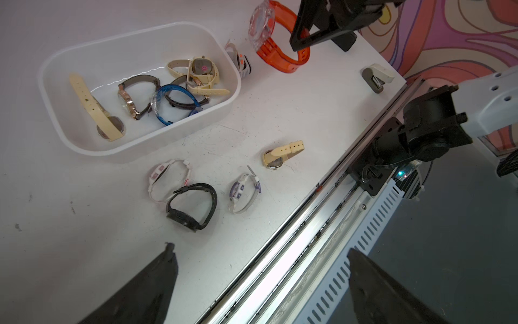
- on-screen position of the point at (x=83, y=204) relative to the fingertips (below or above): above
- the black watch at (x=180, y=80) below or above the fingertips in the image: above
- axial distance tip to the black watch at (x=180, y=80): 27 cm
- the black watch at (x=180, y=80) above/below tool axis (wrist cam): 6 cm up
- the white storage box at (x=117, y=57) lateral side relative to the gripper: left
